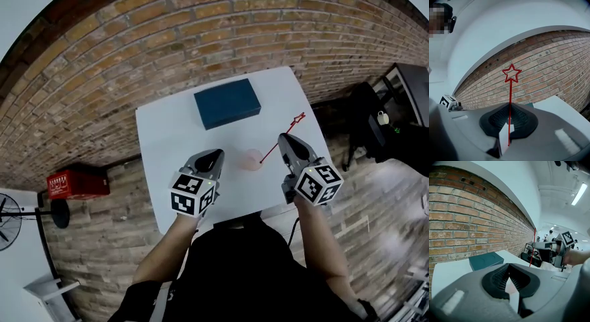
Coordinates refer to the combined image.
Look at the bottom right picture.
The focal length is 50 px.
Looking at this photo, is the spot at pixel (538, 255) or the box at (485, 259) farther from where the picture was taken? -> box at (485, 259)
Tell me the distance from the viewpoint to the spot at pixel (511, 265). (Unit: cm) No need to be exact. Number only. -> 10
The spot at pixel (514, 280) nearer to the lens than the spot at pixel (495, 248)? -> yes
